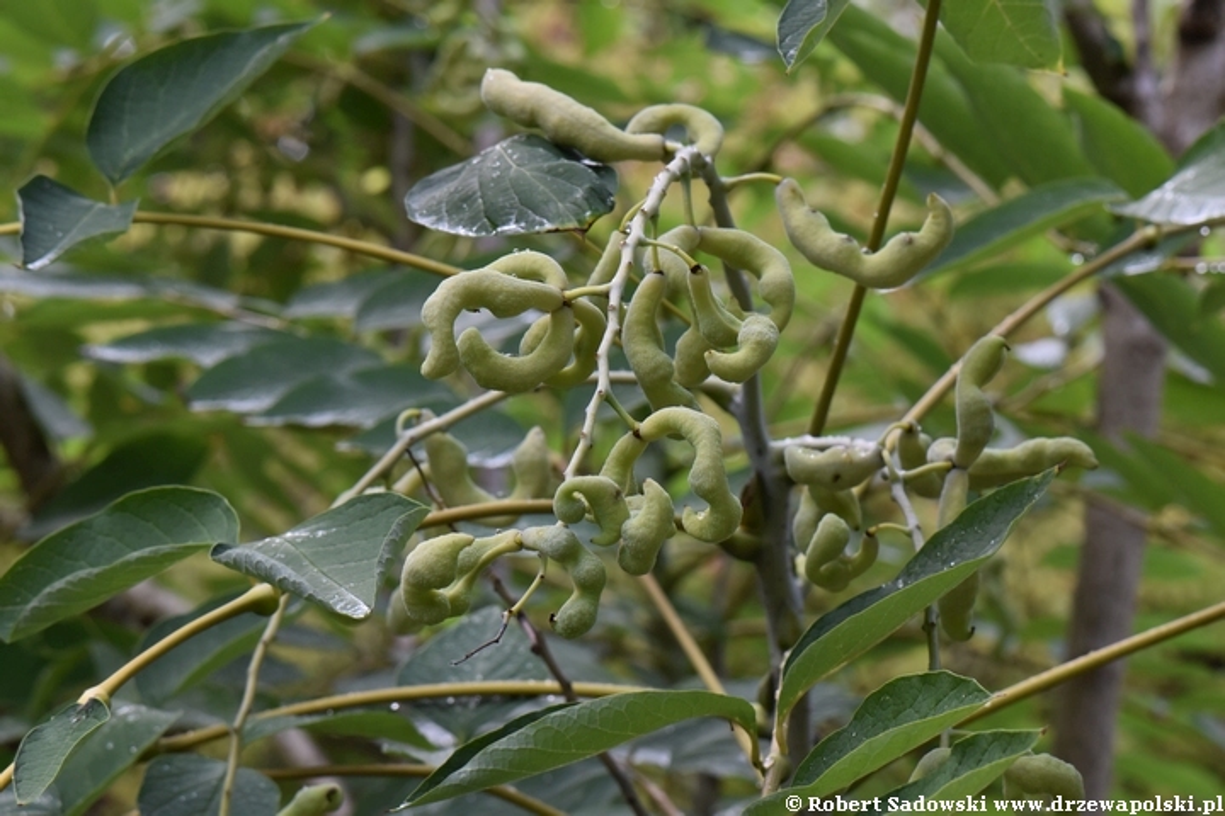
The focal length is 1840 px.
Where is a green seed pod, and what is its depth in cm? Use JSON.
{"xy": [565, 119], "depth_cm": 66.7}
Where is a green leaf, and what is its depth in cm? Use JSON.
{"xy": [569, 736], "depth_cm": 57.3}
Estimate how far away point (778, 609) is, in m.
0.694
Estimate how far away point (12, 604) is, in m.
0.655
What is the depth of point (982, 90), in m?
0.862
